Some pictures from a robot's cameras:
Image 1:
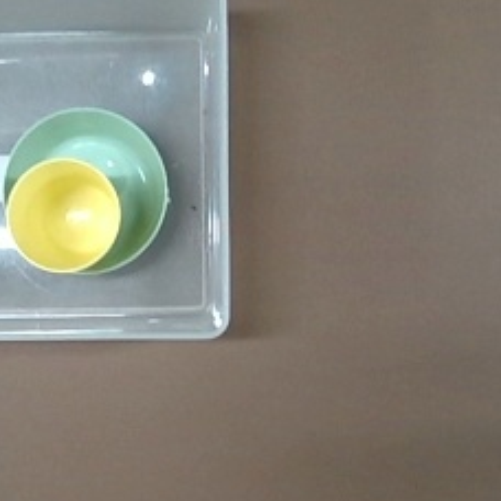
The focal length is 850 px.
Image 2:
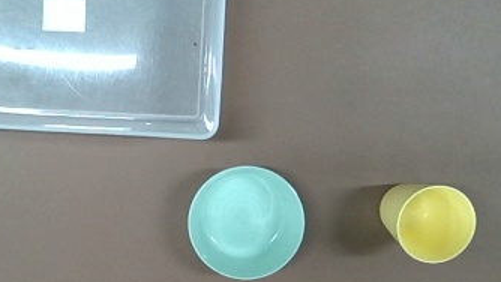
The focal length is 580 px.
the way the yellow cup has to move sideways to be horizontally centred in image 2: left.
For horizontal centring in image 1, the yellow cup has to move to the right.
